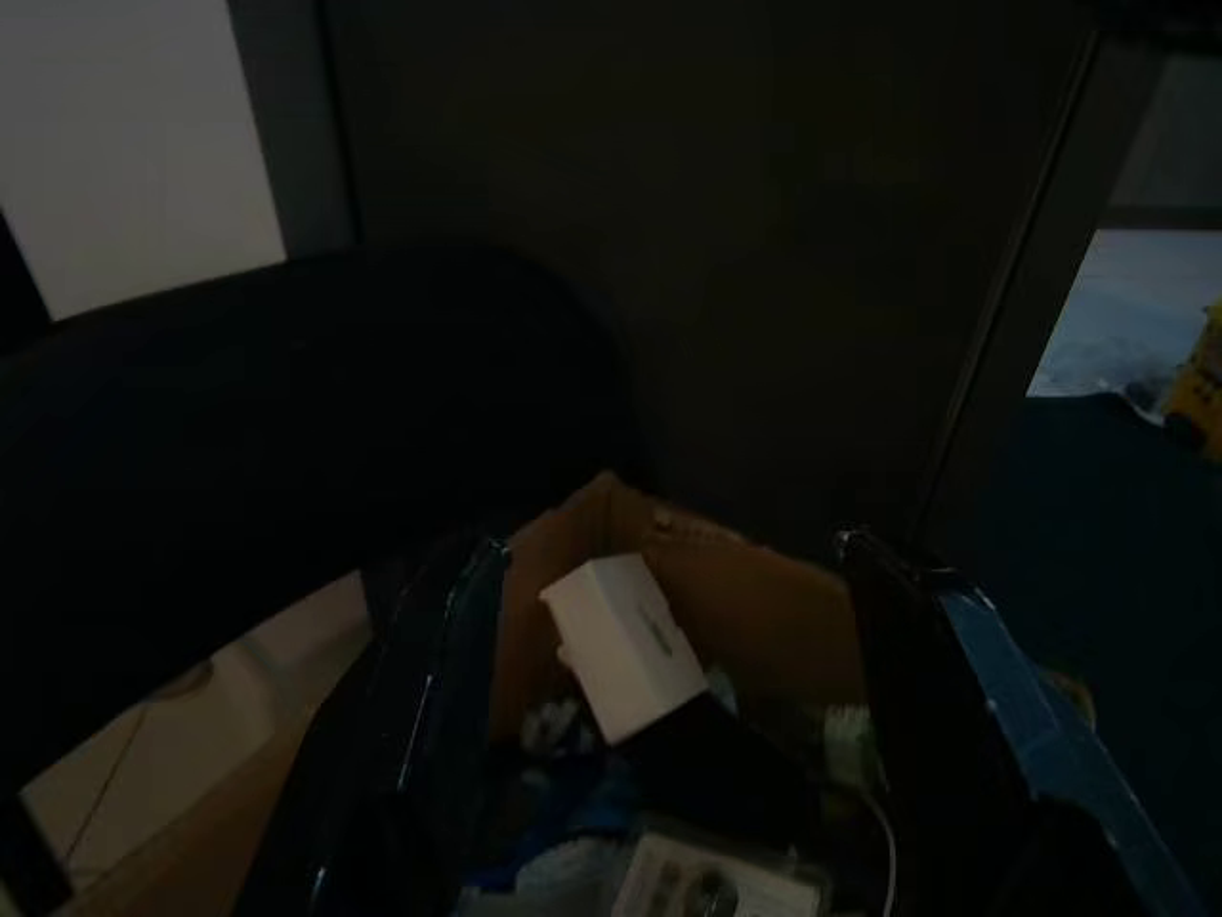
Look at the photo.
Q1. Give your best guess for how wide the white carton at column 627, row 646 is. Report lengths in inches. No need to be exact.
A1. Maybe 3 in.

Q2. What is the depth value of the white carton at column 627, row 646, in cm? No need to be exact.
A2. The white carton at column 627, row 646 sits about 49 cm away.

